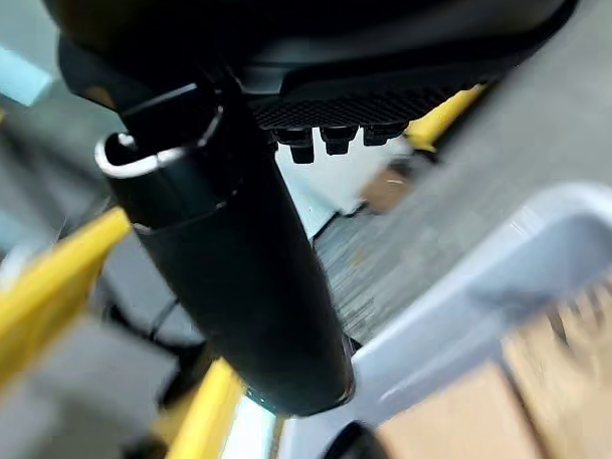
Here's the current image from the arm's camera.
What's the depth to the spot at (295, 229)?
about 6.4 cm

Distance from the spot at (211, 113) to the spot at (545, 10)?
about 5.0 cm

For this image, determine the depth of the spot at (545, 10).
about 4.2 cm

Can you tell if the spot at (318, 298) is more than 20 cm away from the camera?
no

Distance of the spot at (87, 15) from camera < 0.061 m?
yes

